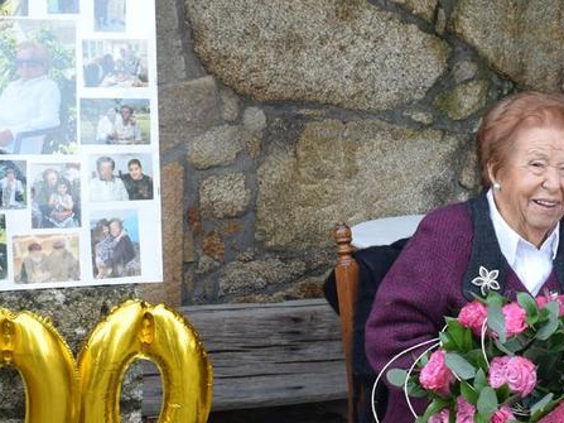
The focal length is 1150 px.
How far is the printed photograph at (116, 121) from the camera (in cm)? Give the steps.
Edges: (80, 120), (154, 120)
Actual size ≈ 14.7 cm
Size in the image = 154 - 80 = 74 px
Depth = focal length × actual size / size in the image = 1150 × 14.7 / 74 = 228.4 cm
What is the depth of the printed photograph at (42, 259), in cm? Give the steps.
Edges: (12, 259), (79, 259)
Actual size ≈ 13.4 cm
Size in the image = 79 - 12 = 67 px
Depth = focal length × actual size / size in the image = 1150 × 13.4 / 67 = 230.0 cm
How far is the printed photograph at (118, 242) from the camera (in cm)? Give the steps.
Edges: (115, 216), (115, 278)
Actual size ≈ 12.6 cm
Size in the image = 278 - 216 = 62 px
Depth = focal length × actual size / size in the image = 1150 × 12.6 / 62 = 233.7 cm
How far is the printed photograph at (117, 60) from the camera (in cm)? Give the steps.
Edges: (83, 62), (153, 62)
Actual size ≈ 13.9 cm
Size in the image = 153 - 83 = 70 px
Depth = focal length × actual size / size in the image = 1150 × 13.9 / 70 = 228.4 cm
